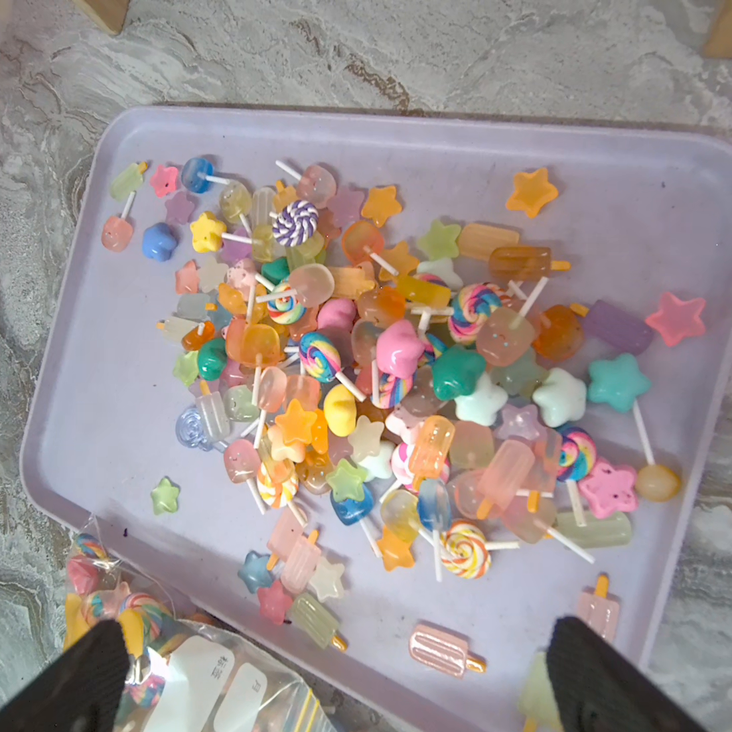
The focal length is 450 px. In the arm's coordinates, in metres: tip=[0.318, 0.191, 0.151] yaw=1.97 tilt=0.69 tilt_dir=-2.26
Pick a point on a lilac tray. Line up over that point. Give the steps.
Lilac tray: pixel (656, 222)
Where the gripper would land: (428, 543)
Offset right in the picture: about 0.102 m
Offset up in the picture: about 0.133 m
Picture right, in the arm's axes = (cos(yaw), sin(yaw)) = (cos(1.97), sin(1.97)) = (-0.389, 0.921)
Picture up, in the arm's axes = (-sin(yaw), cos(yaw)) = (-0.921, -0.389)
Move = offset right * picture right + offset up * picture up = 0.102 * (-0.389, 0.921) + 0.133 * (-0.921, -0.389) = (-0.162, 0.042) m
New position = tip + move = (0.318, 0.191) + (-0.162, 0.042) = (0.156, 0.233) m
Length of the move = sqrt((-0.162)^2 + 0.042^2) = 0.167 m
Already lined up (within 0.02 m)? 0.167 >= 0.02, so no
